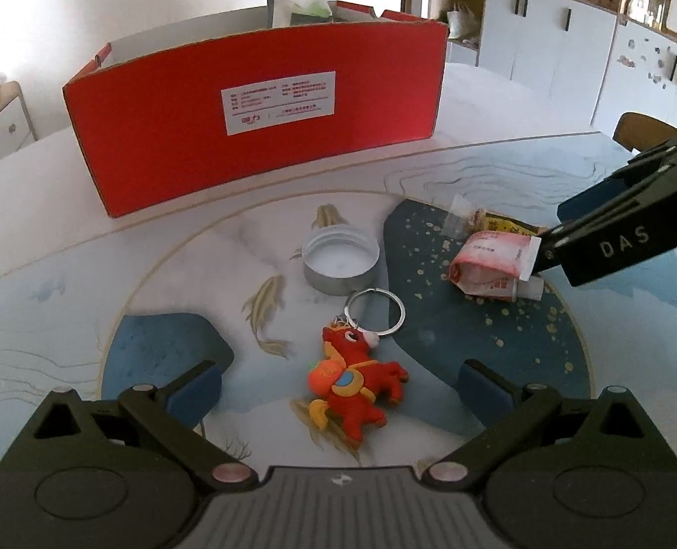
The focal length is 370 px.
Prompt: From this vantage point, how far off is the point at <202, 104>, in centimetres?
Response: about 20.7 cm

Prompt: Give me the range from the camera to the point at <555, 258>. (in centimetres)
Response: about 14.8 cm

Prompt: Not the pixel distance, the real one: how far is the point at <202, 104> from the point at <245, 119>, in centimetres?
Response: about 3.3 cm

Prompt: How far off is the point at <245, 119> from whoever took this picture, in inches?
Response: about 9.0 in

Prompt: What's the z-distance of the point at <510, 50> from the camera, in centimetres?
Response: about 185.4 cm

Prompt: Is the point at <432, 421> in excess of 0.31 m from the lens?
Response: no

